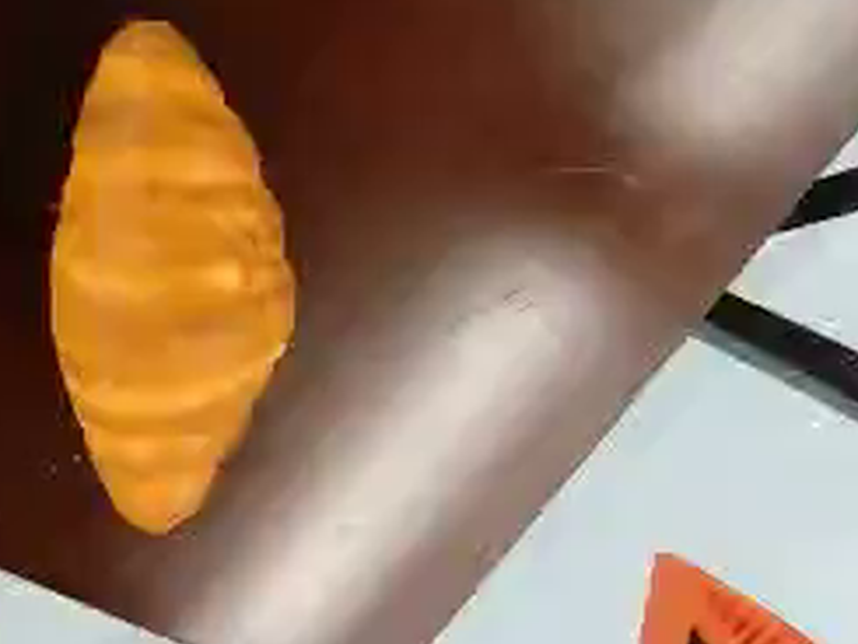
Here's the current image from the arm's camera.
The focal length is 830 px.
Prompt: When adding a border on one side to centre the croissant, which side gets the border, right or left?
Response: Left.

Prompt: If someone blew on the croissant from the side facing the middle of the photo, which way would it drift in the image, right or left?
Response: Left.

